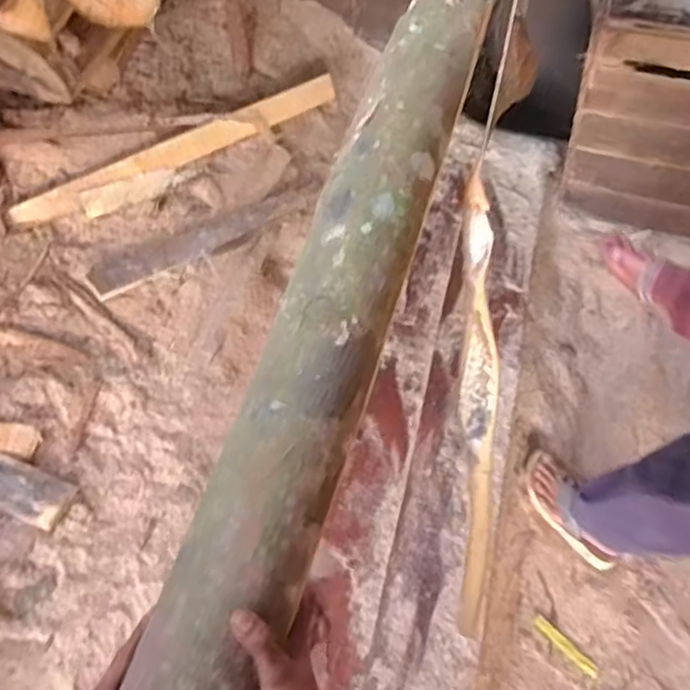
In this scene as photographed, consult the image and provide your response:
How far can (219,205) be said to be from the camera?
5.188 ft

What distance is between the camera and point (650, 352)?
1.723 m

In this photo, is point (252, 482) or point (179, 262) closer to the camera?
point (252, 482)

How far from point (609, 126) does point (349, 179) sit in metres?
1.029

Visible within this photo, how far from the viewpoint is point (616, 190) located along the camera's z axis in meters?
1.688

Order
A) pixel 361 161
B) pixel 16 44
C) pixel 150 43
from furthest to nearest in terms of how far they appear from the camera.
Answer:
pixel 150 43
pixel 16 44
pixel 361 161

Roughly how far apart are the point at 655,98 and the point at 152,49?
1.183m

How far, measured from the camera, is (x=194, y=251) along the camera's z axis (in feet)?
5.005

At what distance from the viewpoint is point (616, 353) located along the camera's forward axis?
5.624ft

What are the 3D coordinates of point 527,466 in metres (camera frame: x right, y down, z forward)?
(0.396, 0.256, 1.512)

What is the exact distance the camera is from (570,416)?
5.251ft

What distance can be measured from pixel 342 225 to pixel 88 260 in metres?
0.928

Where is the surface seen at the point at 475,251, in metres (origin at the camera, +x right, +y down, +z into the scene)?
(0.154, -0.113, 0.798)

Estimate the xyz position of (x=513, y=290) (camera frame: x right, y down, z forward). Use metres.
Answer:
(0.405, -0.136, 1.630)

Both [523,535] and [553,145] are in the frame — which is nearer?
[523,535]

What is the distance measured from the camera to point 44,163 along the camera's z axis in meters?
1.463

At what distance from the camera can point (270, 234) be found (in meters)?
1.582

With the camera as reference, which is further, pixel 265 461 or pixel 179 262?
pixel 179 262

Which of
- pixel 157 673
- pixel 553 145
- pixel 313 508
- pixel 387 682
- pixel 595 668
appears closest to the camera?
pixel 157 673

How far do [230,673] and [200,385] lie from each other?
93.7cm

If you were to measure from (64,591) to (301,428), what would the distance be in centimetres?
86.2

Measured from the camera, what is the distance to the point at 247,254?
1556mm

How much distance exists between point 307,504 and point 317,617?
2.448 feet
